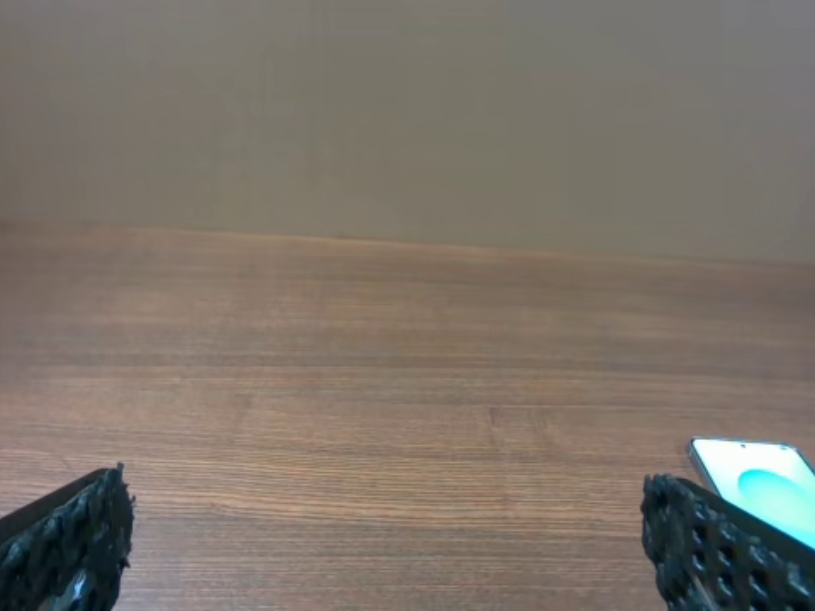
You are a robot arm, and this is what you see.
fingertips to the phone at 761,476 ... 33.6 cm
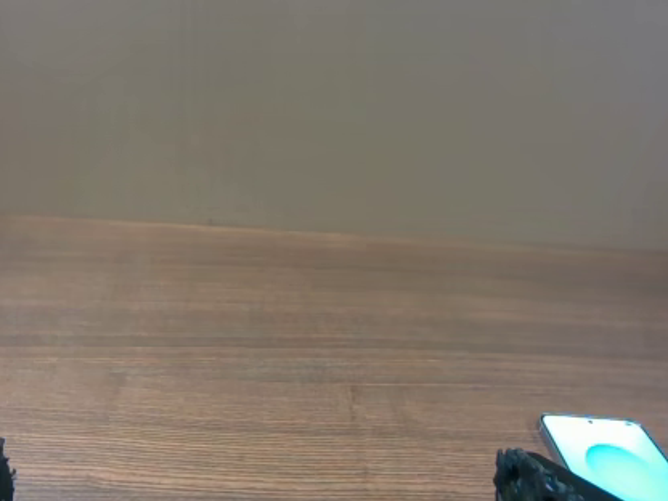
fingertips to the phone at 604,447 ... 33.7 cm
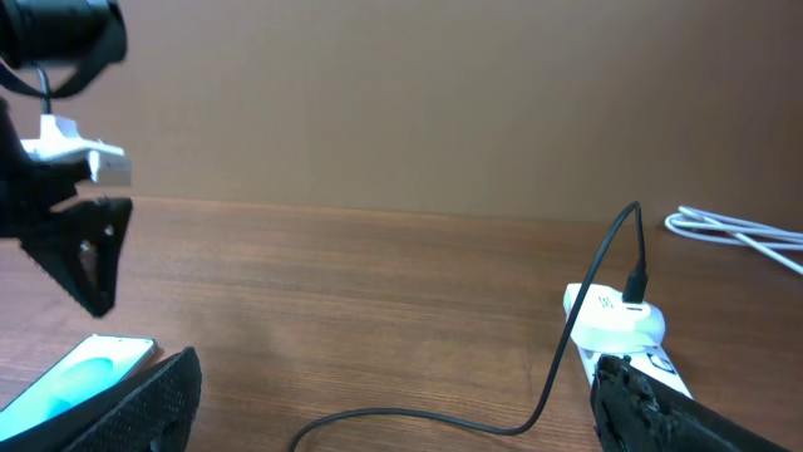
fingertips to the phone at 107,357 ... 35.8 cm
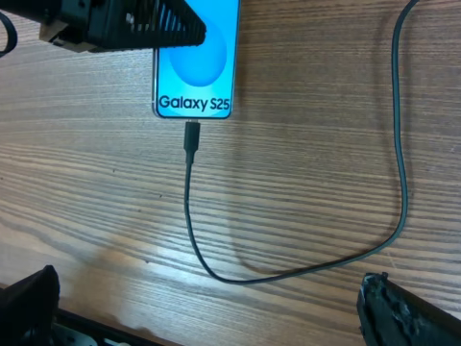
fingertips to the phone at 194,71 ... 19.2 cm
